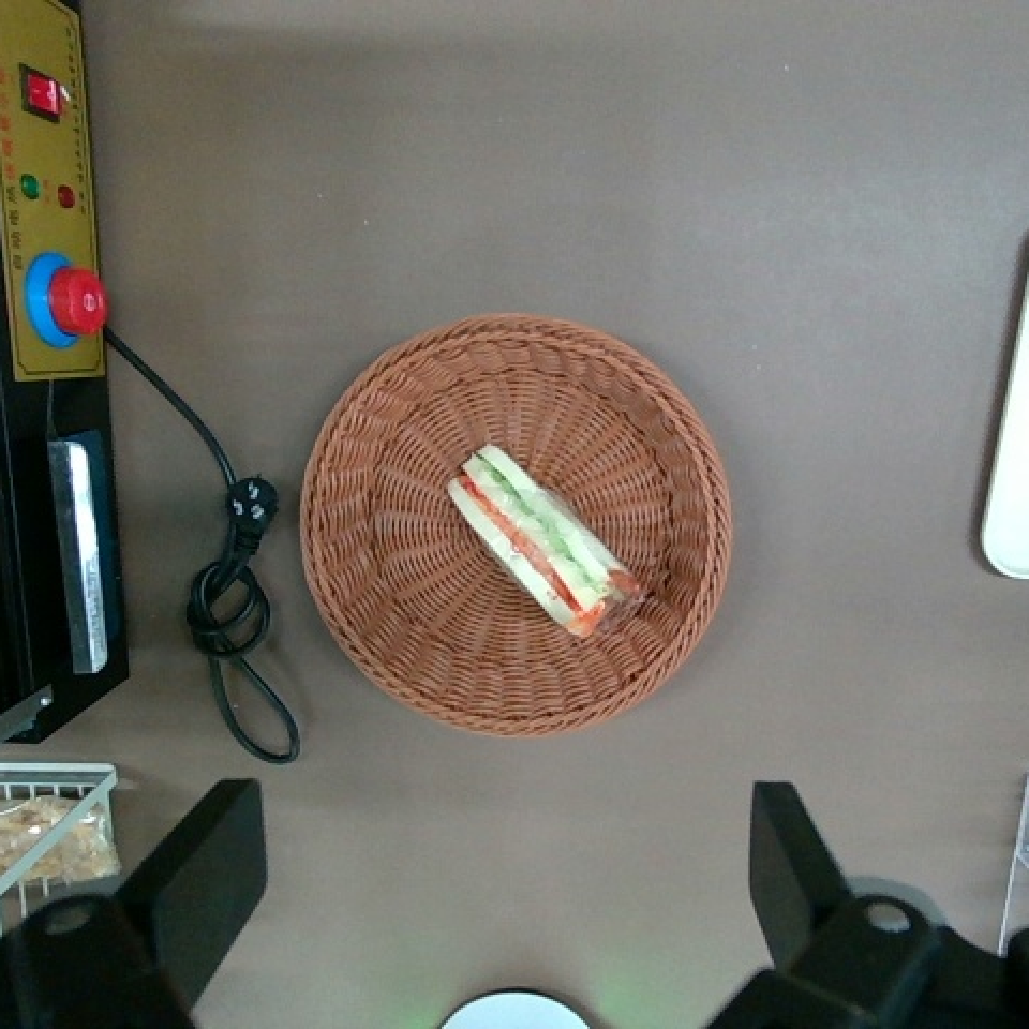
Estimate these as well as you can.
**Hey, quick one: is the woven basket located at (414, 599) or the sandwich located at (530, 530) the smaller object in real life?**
sandwich

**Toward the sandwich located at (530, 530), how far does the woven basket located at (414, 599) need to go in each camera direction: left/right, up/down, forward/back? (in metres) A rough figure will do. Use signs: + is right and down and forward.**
(+0.09, -0.05, -0.09)

